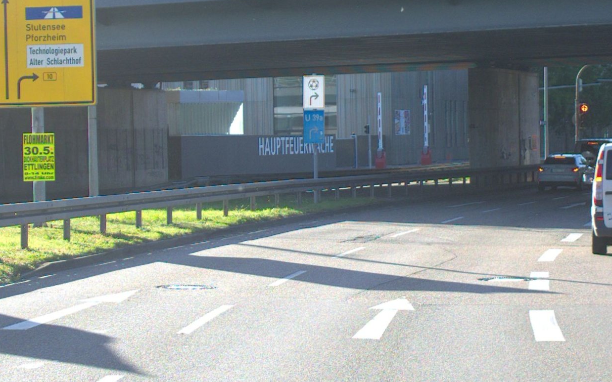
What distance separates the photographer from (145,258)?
88.7 ft

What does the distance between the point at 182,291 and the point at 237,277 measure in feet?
9.25

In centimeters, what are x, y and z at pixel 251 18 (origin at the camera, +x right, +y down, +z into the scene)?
(-169, -537, 5285)

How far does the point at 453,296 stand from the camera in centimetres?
2094

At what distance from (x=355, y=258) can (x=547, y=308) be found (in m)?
9.32

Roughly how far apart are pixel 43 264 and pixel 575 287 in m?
7.32

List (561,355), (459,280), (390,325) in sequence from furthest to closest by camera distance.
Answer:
(459,280) → (390,325) → (561,355)

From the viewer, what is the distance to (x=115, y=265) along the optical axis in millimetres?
25563

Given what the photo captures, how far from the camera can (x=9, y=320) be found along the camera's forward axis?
16846 millimetres

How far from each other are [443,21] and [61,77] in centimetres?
1966

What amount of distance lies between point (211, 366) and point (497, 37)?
36.8m

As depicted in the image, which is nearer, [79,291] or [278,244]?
[79,291]

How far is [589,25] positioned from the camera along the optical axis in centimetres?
4754

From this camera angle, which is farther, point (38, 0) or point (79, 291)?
point (38, 0)

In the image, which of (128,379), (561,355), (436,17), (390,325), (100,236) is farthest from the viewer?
(436,17)

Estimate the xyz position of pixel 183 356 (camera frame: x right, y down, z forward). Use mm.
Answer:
(-1020, 1374, 14146)

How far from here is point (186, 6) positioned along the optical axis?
5146cm

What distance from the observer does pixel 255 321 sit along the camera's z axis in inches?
678

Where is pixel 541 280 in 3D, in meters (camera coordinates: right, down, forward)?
(3.34, 1.27, 24.10)

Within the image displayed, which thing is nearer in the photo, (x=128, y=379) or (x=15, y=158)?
(x=128, y=379)

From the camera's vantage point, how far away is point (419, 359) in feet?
47.3

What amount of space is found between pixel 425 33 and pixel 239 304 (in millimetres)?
31449

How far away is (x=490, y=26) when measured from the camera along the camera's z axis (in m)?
49.0
